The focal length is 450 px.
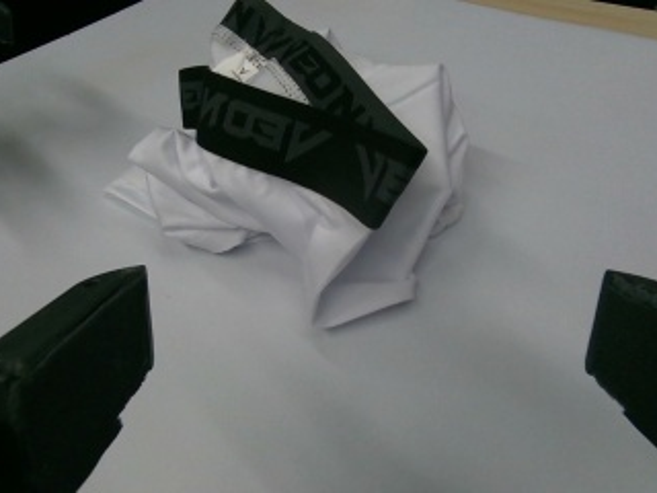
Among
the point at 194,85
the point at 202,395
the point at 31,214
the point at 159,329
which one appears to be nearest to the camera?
the point at 202,395

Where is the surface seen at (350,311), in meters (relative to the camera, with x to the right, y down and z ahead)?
(0.010, 0.030, 0.210)

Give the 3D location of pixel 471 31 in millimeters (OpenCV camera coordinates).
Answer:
(120, -180, 374)

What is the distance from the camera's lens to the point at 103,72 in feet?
1.382

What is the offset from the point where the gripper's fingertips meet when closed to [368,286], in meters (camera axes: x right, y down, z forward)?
(0.012, 0.013, 0.102)

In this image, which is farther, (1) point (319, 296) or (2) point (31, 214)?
(2) point (31, 214)

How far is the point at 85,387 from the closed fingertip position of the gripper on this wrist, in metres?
0.066

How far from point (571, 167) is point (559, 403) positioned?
0.470 ft

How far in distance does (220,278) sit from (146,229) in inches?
2.68

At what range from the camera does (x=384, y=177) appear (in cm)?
17.3

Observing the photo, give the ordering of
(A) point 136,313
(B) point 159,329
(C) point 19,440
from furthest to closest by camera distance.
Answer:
(B) point 159,329
(A) point 136,313
(C) point 19,440

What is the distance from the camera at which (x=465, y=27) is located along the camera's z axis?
0.381m

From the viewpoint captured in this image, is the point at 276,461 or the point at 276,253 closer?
the point at 276,461

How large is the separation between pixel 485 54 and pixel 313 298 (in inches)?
10.41

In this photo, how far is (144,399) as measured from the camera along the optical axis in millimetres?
200

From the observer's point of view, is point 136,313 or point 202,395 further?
point 202,395

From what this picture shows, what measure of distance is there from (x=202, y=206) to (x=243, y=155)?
0.041 m

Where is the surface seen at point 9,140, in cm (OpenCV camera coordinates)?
(-26.4, -8.7, 36.3)

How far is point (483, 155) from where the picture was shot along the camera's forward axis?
0.274m

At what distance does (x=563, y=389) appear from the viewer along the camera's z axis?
179 millimetres

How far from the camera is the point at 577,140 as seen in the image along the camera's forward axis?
270mm

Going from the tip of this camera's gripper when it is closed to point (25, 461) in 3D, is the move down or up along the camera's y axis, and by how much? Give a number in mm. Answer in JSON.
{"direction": "down", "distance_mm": 20}

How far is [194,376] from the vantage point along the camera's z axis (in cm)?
20.5

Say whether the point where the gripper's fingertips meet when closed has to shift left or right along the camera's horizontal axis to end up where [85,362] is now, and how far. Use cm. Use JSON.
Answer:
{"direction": "left", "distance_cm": 4.4}

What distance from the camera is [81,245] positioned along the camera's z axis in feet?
0.888

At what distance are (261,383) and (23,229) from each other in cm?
20.5

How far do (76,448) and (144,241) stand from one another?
21.7 cm
